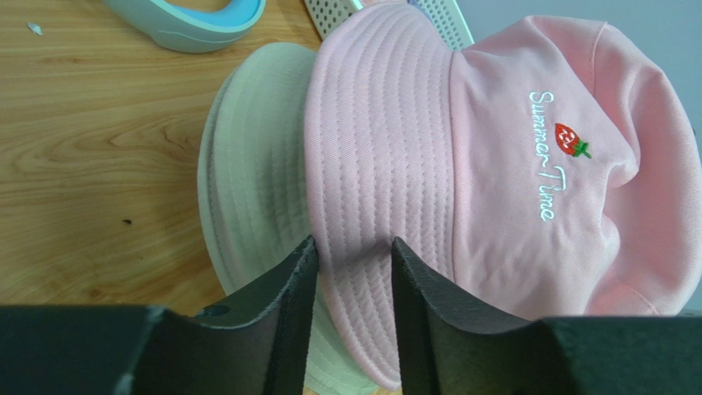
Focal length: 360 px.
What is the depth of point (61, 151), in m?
0.239
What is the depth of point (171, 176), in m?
0.284
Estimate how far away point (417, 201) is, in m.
0.149
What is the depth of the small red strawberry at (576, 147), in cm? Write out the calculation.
Physical span ≈ 2.3 cm
Endpoints: (555, 129), (588, 158)
Apparent span = √((588 − 555)² + (158 − 129)²) = 44 px
Distance from the camera = focal length × physical span / apparent span = 360 × 2.3 / 44 = 18.8 cm
